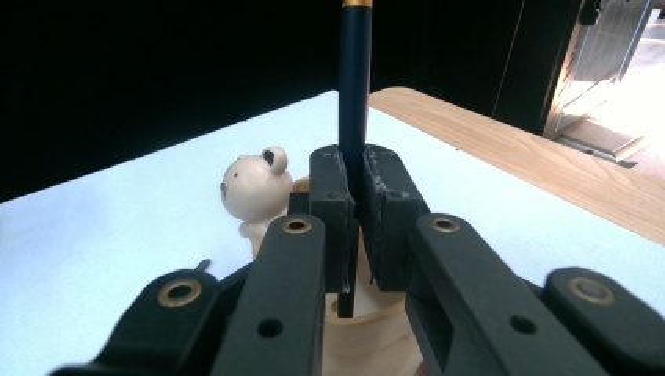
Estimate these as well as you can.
| the dark brush @ (355,86) depth value | 3.9 in |
| viewer distance to pixel (620,116) | 62.3 in |
| pixel (565,157) depth estimate | 11.8 in |
| pixel (333,361) distance from viewpoint | 4.3 in |
| range to pixel (289,68) | 39.8 in |
| nearer item, pixel (154,68) vs pixel (375,141) | pixel (375,141) |
| depth of pixel (162,72) | 33.3 in |
